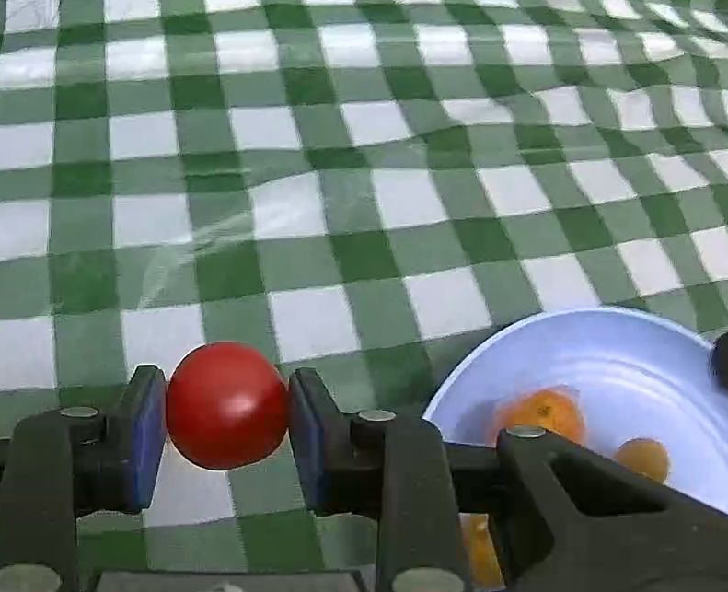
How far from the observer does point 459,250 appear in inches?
12.69

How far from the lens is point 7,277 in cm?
25.8

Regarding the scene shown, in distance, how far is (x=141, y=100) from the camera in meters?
0.335

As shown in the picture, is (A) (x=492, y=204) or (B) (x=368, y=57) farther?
(B) (x=368, y=57)

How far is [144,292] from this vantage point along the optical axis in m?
0.274

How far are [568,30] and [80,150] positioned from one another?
0.335 meters

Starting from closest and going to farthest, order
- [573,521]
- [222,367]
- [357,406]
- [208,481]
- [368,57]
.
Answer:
[573,521] < [222,367] < [208,481] < [357,406] < [368,57]

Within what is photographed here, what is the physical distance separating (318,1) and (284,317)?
227mm

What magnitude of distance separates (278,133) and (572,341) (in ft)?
0.585

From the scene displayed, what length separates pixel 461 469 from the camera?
10.0 cm

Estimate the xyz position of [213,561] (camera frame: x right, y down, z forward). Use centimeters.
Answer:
(-4.9, 9.5, 22.7)

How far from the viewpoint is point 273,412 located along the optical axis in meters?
0.147

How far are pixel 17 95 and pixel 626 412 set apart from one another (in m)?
0.342

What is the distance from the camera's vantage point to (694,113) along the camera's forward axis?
43.9 cm

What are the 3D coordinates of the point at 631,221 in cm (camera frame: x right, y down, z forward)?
(15.1, -3.7, 36.1)

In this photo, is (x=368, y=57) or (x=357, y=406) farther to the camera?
(x=368, y=57)

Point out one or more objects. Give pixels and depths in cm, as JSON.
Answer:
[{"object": "cloth", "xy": [250, 120], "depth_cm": 34.3}, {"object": "red tomato", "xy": [227, 405], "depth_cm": 14.3}, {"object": "plate", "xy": [655, 368], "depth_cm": 29.7}]

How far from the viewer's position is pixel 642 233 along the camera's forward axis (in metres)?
0.358
